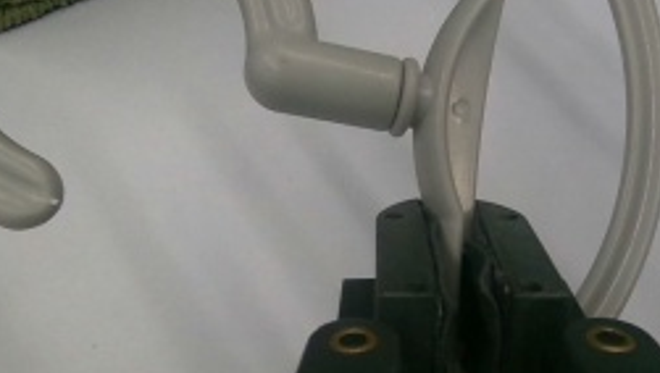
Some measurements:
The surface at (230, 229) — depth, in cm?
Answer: I'd say 20.2 centimeters.
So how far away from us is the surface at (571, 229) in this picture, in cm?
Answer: Approximately 19.5 centimeters.
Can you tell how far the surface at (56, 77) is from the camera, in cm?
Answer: That's 23.5 centimeters.
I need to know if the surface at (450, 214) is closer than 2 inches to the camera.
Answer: No.
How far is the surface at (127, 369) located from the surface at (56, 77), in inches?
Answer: Straight line: 4.7 inches.
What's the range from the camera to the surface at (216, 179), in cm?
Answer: The camera is 21.1 centimeters from the surface at (216, 179).
